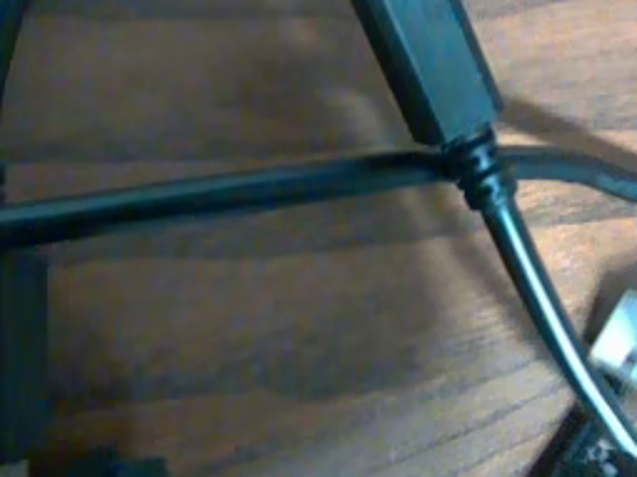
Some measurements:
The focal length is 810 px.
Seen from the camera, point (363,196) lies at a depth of 11.6 cm.
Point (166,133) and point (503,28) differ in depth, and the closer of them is point (166,133).
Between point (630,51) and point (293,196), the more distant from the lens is point (630,51).
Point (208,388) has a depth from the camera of 10.7 cm.
